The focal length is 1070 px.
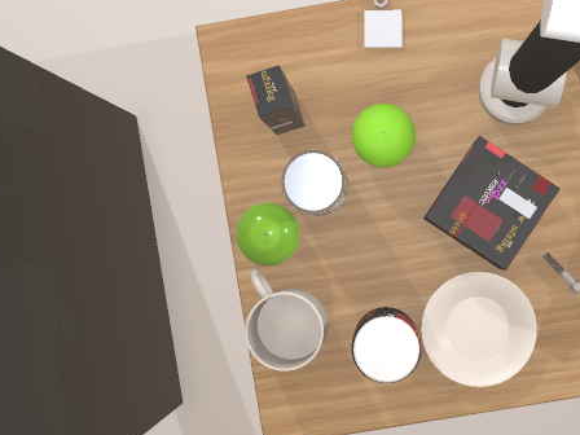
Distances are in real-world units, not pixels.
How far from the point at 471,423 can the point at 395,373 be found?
34.33 inches

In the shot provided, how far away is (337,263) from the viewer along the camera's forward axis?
133.2 centimetres

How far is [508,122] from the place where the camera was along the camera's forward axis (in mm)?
1290

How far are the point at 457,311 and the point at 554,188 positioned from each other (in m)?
0.197

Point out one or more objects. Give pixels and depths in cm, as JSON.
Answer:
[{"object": "box", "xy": [491, 203], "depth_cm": 124.1}, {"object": "mug", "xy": [285, 326], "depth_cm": 133.2}, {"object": "jar", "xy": [386, 345], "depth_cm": 118.8}]

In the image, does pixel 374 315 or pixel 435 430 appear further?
pixel 435 430

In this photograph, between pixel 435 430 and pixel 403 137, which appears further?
pixel 435 430

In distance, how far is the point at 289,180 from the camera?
4.034 feet

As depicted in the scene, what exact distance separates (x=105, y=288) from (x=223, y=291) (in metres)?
0.440

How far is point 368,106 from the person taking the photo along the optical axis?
133.4 centimetres

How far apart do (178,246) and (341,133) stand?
790 mm

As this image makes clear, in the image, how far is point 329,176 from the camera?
1225 mm

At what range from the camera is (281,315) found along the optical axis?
1333 mm

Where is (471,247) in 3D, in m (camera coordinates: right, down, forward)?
(0.212, 0.036, 1.242)

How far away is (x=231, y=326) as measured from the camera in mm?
2045

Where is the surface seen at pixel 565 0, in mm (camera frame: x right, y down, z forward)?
(197, -156, 760)

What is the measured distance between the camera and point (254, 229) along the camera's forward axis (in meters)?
1.272
